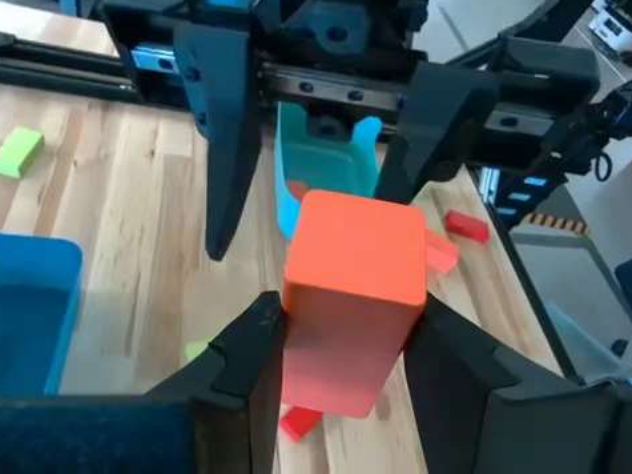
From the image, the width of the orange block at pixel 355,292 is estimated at 3 cm.
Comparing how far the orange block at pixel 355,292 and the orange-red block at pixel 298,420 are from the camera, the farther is the orange-red block.
